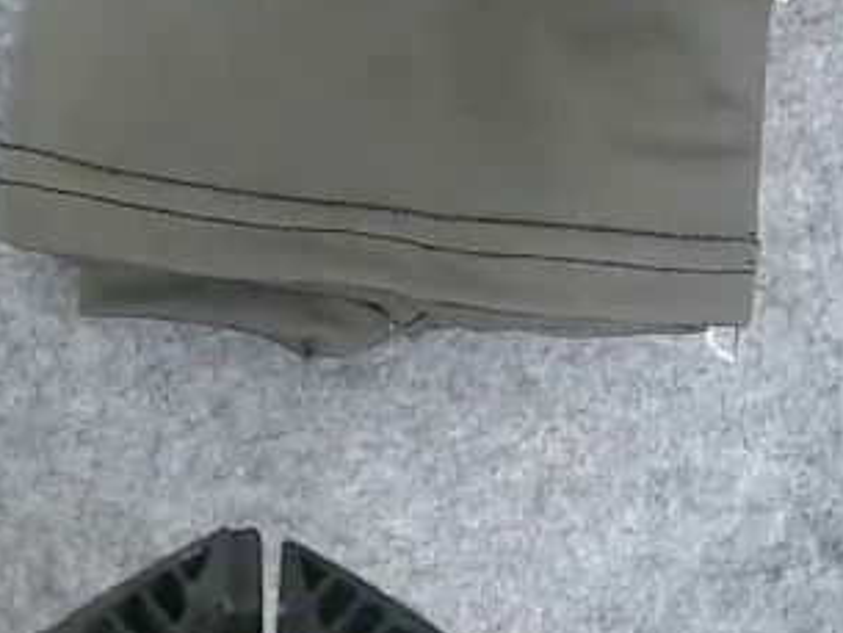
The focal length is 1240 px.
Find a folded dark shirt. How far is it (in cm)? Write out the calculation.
Position in the image: (421, 6)
Endpoints: (23, 29), (766, 29)
Size in the image = 766 - 23 = 743 px
Real size ≈ 14.8 cm
Distance = focal length × real size / size in the image = 1240 × 14.8 / 743 = 24.7 cm
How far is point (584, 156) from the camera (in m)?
0.256
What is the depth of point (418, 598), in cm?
29.5
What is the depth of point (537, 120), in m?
0.256
